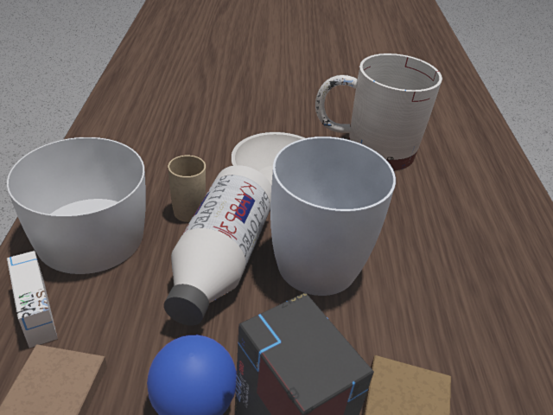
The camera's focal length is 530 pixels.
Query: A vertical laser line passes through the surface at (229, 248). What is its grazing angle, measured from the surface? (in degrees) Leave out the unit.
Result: 52
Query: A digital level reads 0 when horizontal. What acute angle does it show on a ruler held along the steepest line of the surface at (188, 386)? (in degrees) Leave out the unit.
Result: 37
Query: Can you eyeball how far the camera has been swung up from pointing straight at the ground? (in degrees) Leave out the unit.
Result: 50
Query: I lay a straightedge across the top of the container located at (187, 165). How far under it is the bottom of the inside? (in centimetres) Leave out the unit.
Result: 5.1
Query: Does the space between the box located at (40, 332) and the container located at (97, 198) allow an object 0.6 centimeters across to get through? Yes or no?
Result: Yes.
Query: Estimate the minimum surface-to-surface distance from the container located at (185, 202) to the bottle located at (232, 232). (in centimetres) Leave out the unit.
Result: 0.5
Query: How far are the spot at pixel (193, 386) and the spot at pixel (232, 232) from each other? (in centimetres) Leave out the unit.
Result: 13.2
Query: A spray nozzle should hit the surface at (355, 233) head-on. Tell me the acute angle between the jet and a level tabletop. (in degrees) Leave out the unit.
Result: 1
